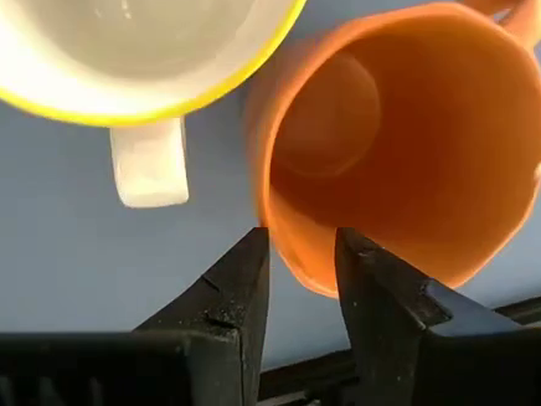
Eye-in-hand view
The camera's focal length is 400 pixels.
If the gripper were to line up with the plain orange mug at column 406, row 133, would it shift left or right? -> right
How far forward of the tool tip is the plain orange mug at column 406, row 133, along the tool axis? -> 8.1 centimeters
